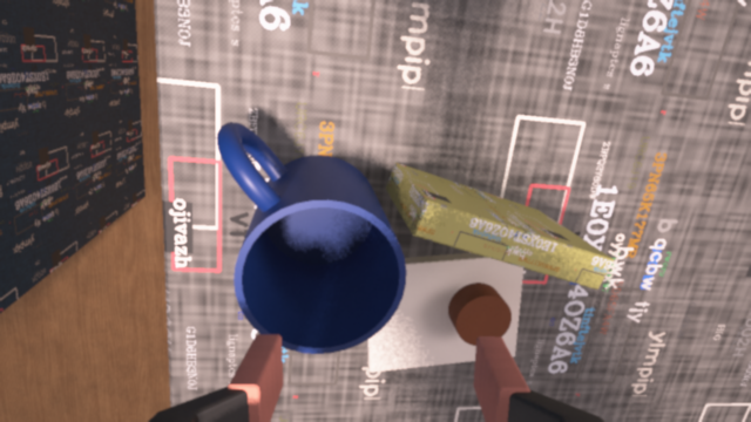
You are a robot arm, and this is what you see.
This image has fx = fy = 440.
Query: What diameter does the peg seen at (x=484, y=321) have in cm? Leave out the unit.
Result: 4
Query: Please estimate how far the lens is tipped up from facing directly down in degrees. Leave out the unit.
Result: 20
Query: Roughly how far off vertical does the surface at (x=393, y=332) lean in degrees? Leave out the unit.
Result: 90
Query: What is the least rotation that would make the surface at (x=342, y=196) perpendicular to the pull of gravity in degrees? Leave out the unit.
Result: 90
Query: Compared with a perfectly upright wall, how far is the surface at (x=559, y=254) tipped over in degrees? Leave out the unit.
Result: 90
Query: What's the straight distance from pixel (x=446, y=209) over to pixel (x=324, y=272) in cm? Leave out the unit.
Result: 10
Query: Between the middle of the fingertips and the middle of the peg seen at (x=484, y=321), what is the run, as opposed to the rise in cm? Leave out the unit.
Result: 9
